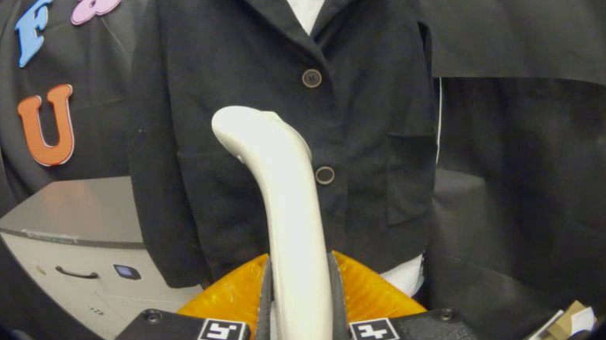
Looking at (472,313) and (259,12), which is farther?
(472,313)

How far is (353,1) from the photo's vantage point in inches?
9.64

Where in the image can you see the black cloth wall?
[541, 26]

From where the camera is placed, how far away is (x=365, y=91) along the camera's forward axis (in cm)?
28.7

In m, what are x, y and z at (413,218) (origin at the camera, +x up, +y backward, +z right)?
(-0.084, -0.342, 0.162)

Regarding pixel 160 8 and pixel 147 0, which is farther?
pixel 147 0

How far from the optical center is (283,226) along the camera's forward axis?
0.13 m

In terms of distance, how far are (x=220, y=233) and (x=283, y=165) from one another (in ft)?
0.55

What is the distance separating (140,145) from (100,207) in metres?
0.28

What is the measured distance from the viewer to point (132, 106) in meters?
0.22

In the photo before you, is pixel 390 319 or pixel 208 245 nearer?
pixel 390 319

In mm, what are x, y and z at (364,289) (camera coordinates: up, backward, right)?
(-63, -100, 27)

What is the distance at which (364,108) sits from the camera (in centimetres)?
29.0

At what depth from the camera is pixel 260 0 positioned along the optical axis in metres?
0.22

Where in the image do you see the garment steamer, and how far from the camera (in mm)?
(290, 214), 128 mm

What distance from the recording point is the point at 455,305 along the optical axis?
82.1 cm

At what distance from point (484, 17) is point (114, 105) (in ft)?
3.70

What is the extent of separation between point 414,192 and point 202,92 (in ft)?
1.01

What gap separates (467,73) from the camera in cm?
58.3
